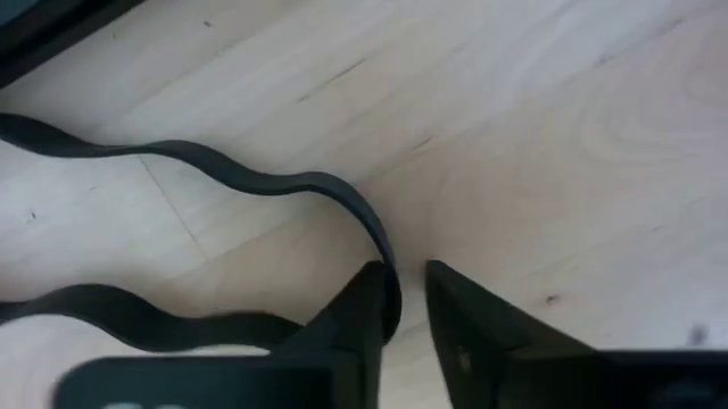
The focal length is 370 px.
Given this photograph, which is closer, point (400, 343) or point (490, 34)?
point (490, 34)

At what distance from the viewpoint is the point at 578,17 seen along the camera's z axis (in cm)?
9.0

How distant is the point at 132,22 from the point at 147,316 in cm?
8.3

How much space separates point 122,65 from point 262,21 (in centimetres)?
3.9

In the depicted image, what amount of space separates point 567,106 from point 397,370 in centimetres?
9.3

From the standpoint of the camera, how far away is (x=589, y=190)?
0.334ft

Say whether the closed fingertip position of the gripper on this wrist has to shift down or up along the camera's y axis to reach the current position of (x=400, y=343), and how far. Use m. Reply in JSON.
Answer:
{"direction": "down", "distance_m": 0.024}

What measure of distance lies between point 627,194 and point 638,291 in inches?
1.23

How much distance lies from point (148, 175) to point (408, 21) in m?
0.081

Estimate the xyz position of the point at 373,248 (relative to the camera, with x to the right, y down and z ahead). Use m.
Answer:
(0.002, 0.012, 0.107)

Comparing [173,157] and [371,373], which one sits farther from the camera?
[173,157]

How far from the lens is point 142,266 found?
0.110 metres

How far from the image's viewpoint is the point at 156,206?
0.104m

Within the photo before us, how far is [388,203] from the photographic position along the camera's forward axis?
0.104m

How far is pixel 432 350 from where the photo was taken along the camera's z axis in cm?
11.7

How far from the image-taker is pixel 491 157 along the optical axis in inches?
3.93

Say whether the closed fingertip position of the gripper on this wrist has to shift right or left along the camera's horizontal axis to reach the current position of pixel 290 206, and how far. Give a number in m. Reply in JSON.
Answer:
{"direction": "left", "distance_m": 0.031}

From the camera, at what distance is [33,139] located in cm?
9.7

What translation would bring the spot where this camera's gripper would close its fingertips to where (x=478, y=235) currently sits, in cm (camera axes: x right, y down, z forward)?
(2.2, -1.1, -0.4)

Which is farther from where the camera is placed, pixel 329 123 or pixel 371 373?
pixel 329 123

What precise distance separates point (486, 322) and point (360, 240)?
4.7cm

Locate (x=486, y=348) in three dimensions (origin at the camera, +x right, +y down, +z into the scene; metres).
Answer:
(0.021, 0.025, 0.064)

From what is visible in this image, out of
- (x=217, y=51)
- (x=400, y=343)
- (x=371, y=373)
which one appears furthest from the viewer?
(x=400, y=343)

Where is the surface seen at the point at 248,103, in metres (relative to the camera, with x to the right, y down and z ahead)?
(-0.031, -0.028, 0.097)

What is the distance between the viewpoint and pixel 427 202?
10.4 cm

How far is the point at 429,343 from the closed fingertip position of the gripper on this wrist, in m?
0.027

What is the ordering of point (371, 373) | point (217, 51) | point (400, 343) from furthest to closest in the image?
point (400, 343) > point (217, 51) > point (371, 373)
